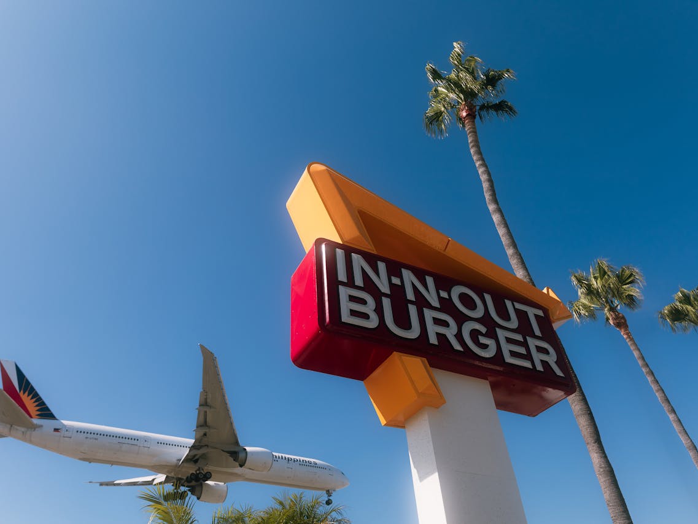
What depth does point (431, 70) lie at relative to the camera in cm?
1703

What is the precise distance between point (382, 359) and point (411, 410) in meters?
0.68

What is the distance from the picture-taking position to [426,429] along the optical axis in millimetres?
5619

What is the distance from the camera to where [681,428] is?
20.6 meters

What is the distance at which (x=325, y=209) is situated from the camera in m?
6.68

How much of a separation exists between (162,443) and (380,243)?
1036 inches

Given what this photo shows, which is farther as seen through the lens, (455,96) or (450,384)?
(455,96)

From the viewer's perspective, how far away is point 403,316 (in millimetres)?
6129

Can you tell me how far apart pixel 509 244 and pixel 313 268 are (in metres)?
7.98

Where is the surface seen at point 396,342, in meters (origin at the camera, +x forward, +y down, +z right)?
(5.82, 0.94, 0.55)

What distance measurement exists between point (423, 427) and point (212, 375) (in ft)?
65.4

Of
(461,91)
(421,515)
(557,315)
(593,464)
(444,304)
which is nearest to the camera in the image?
(421,515)

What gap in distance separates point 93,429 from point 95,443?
854mm

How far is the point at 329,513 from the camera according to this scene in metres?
11.2

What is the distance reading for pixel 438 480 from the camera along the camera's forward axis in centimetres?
523

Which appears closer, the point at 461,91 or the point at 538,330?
the point at 538,330

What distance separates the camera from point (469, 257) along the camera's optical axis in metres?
7.52

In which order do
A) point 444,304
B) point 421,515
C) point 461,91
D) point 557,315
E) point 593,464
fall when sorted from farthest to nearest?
point 461,91, point 593,464, point 557,315, point 444,304, point 421,515

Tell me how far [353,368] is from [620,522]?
633cm

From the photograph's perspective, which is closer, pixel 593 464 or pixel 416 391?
pixel 416 391

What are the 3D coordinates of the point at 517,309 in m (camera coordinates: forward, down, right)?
(7.42, 0.70, 2.49)

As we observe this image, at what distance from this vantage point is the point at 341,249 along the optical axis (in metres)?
6.21

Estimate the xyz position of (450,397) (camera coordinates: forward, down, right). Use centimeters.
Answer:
(605, 164, 123)
